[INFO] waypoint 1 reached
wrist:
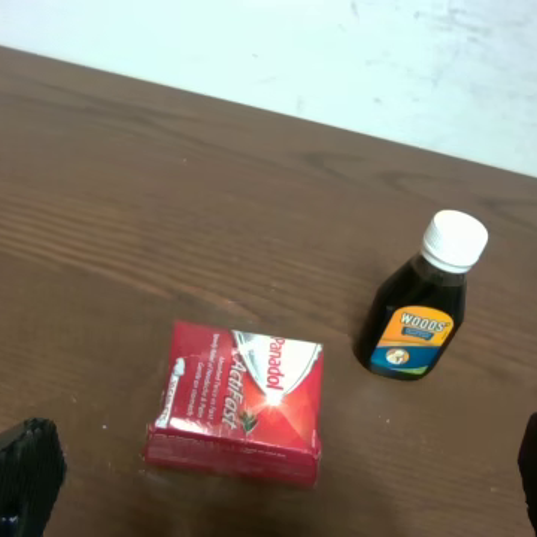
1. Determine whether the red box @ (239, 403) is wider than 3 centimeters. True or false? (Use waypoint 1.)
True
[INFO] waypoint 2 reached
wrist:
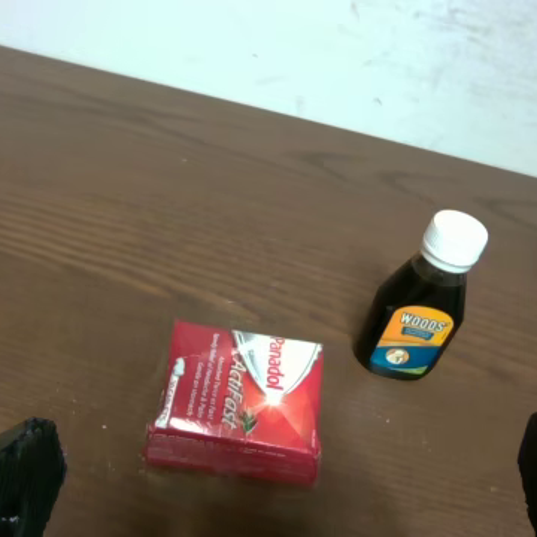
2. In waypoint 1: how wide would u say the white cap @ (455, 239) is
About 2.9 centimeters
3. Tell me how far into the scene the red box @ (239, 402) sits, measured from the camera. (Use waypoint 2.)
About 23.9 centimeters
